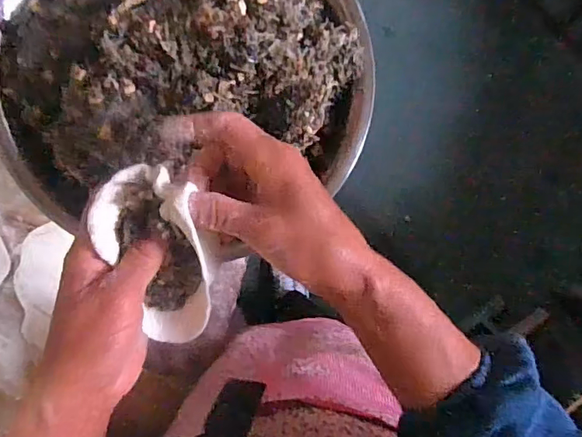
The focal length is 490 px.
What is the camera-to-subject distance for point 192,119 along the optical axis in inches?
11.59

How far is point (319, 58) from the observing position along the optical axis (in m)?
0.411

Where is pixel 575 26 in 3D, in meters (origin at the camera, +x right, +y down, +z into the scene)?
(0.696, -0.469, 1.201)

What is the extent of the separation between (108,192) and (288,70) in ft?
0.538

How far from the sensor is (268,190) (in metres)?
0.278

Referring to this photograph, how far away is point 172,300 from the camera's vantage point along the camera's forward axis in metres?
0.315

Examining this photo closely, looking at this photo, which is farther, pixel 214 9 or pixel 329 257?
pixel 214 9

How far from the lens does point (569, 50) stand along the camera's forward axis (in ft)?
3.994

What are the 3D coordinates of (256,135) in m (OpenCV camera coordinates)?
(-0.020, -0.048, 0.285)

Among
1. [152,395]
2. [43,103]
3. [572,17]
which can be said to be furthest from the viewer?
[572,17]

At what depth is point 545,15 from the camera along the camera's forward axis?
1249 mm

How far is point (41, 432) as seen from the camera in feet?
0.846

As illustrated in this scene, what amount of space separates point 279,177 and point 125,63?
14.7 centimetres

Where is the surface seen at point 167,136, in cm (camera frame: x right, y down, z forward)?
(-7.6, -5.0, 30.1)

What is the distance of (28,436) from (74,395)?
30mm

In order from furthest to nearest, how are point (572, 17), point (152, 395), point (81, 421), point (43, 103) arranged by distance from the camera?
point (572, 17) > point (152, 395) > point (43, 103) > point (81, 421)

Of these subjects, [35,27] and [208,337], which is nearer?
[35,27]

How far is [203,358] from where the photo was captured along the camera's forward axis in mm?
596

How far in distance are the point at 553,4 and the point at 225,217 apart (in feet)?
4.200

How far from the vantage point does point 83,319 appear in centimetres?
27.0

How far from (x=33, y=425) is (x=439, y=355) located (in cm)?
22.5

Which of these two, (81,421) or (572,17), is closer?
(81,421)

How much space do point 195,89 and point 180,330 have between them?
0.548 feet
